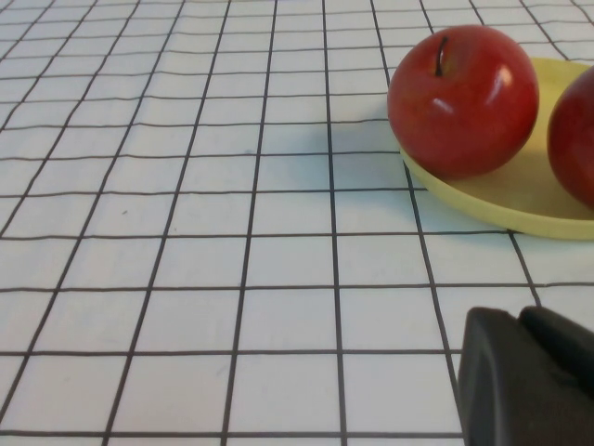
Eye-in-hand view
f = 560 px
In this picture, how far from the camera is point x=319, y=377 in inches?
Its depth is about 9.8 inches.
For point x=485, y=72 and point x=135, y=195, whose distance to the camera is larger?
I think point x=135, y=195.
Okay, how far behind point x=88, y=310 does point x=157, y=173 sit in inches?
My estimate is 3.3 inches.
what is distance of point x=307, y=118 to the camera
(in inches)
Close to 16.1 inches.
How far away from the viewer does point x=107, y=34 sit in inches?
That's 21.4 inches.
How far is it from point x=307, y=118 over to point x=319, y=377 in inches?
I'd say 8.6 inches.
